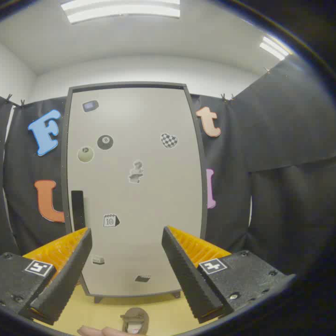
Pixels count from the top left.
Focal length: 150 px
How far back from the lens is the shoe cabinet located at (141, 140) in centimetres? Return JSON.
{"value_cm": 43.2}
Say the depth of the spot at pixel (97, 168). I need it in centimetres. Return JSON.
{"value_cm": 39.2}
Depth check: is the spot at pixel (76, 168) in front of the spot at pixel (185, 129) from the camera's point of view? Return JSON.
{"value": true}
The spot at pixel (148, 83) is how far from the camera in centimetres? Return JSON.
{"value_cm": 46.0}
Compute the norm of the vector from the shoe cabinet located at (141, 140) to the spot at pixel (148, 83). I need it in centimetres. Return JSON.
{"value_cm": 25.1}
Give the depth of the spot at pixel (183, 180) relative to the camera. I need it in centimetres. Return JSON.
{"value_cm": 44.4}
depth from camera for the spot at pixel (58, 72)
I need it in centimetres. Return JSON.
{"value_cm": 150.3}
